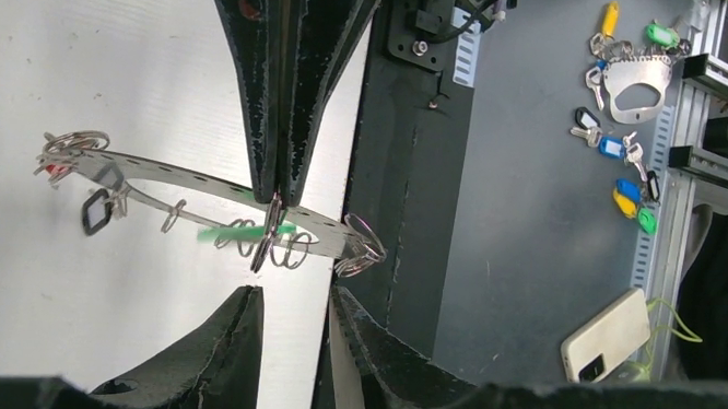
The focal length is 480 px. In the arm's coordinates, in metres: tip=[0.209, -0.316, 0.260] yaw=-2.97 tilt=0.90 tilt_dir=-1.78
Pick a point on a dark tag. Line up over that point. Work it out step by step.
Dark tag: pixel (95, 212)
Spot straight below the gripper: (167, 245)
Offset right in the picture ≈ -0.051 m
Offset up in the picture ≈ 0.025 m
Picture right, in the arm's axes = (cos(yaw), sin(yaw)) = (cos(-2.97), sin(-2.97)) = (-0.985, -0.171)
Picture up, in the arm's axes = (-sin(yaw), cos(yaw)) = (0.171, -0.985)
Move = offset right × picture right + offset up × picture up = -0.051 × (-0.985, -0.171) + 0.025 × (0.171, -0.985) = (0.055, -0.016) m
New position = tip + move = (0.209, -0.316) + (0.055, -0.016) = (0.264, -0.332) m
Distance to move = √(0.055² + (-0.016)²) = 0.057 m
Already lined up (within 0.02 m)? 0.057 ≥ 0.02, so no
